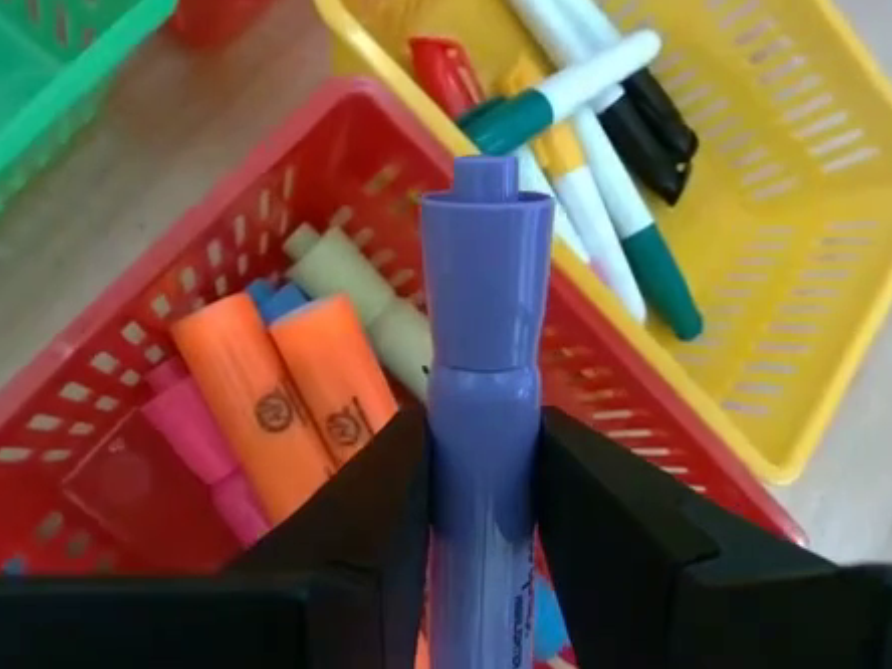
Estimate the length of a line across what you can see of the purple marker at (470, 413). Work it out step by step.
True size ≈ 1.5 cm
Edge pixels: (428, 413), (539, 413)
Apparent size = 539 - 428 = 111 px
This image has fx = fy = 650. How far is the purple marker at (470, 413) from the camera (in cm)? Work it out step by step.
Distance from the camera = focal length · true size / apparent size = 650 · 1.5 / 111 = 8.8 cm
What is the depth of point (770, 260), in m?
0.21
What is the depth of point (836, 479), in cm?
22.6
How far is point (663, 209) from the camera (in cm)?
20.9
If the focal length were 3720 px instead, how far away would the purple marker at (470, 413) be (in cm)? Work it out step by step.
Distance from the camera = focal length · true size / apparent size = 3720 · 1.5 / 111 = 50.3 cm
